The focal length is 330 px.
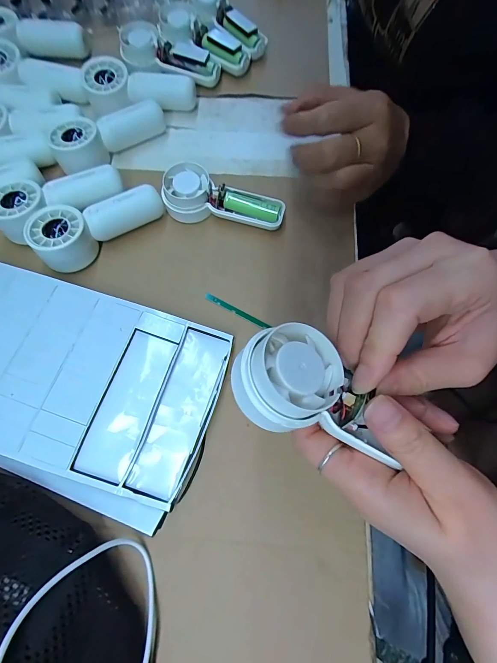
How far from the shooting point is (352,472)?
0.149m

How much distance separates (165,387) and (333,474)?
0.141 m

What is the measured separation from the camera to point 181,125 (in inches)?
13.71

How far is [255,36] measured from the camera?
1.150ft

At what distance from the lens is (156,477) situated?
0.752 feet

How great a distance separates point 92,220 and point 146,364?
0.131 meters

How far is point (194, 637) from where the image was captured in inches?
8.29

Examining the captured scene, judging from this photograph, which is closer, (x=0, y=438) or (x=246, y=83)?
(x=0, y=438)

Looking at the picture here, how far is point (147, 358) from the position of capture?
25.3cm

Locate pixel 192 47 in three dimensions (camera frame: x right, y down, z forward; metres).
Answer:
(-0.060, -0.306, 0.353)

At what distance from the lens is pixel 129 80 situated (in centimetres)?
33.2

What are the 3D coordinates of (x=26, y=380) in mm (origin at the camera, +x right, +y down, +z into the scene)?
(-163, 36, 240)

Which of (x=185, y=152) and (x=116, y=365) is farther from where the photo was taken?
(x=185, y=152)

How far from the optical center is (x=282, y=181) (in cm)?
32.1

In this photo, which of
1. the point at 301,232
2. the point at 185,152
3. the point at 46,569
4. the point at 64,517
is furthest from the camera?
the point at 185,152

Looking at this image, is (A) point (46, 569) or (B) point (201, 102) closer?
(A) point (46, 569)

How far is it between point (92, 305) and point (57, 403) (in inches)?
3.04

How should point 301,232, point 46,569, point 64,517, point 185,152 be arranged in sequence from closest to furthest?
point 46,569 < point 64,517 < point 301,232 < point 185,152

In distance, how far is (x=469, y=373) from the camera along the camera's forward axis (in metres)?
0.152

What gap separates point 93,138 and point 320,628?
427 mm

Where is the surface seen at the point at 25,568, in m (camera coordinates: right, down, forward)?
(-0.126, 0.134, 0.185)

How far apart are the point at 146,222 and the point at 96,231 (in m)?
0.044

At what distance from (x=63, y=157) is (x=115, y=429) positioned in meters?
0.255
